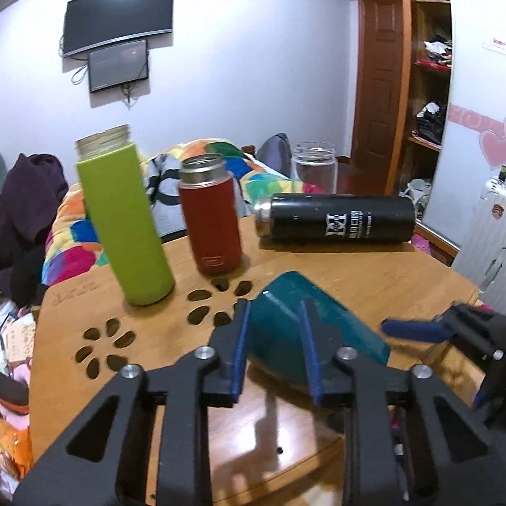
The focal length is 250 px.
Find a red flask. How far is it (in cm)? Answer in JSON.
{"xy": [206, 187], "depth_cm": 22.4}
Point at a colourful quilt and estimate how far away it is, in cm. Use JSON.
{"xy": [74, 249], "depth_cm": 45.6}
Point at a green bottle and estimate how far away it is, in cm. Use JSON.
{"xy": [116, 200], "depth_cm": 17.9}
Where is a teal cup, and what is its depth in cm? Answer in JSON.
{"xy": [273, 342], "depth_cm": 13.8}
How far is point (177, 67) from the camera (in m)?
1.255
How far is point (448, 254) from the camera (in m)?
1.269
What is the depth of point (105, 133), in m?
0.154
